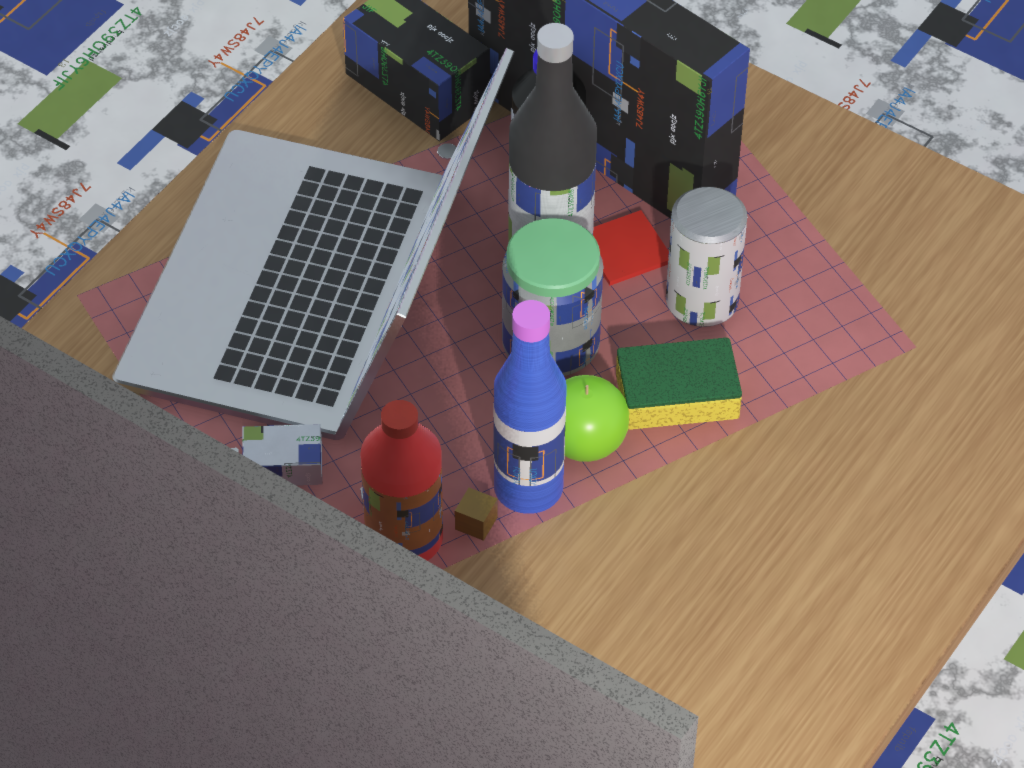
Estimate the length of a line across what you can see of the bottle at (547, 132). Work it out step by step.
Physical span: about 7.5 cm
Edge pixels: (509, 132), (596, 133)
Span in pixels = sqrt((596 - 509)^2 + (133 - 132)^2) = 87 px
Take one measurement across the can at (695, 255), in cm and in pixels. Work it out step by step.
Physical span: about 6.4 cm
Edge pixels: (669, 254), (742, 259)
Span in pixels = sqrt((742 - 669)^2 + (259 - 254)^2) = 73 px
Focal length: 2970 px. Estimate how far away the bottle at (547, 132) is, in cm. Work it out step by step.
Distance from the camera = focal length * physical span / span in pixels = 2970 * 7.5 / 87 = 256.0 cm
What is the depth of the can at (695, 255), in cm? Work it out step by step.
Distance from the camera = focal length * physical span / span in pixels = 2970 * 6.4 / 73 = 260.4 cm
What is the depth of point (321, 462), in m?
2.558
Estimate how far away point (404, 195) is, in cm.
275.1
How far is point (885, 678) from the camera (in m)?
2.443
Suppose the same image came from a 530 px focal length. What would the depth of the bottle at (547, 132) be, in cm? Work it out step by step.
Distance from the camera = focal length * physical span / span in pixels = 530 * 7.5 / 87 = 45.7 cm
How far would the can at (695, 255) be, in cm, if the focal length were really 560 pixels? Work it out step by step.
Distance from the camera = focal length * physical span / span in pixels = 560 * 6.4 / 73 = 49.1 cm
